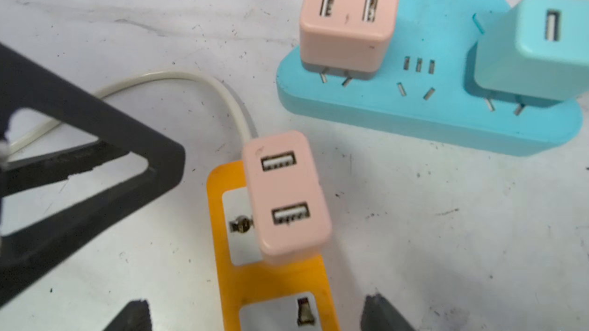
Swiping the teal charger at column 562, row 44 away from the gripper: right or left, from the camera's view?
right
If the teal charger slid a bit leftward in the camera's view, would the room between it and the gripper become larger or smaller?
smaller
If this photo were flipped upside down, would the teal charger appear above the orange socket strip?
no
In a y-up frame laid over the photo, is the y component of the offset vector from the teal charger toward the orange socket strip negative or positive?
negative
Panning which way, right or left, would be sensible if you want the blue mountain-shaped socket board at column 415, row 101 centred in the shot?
right
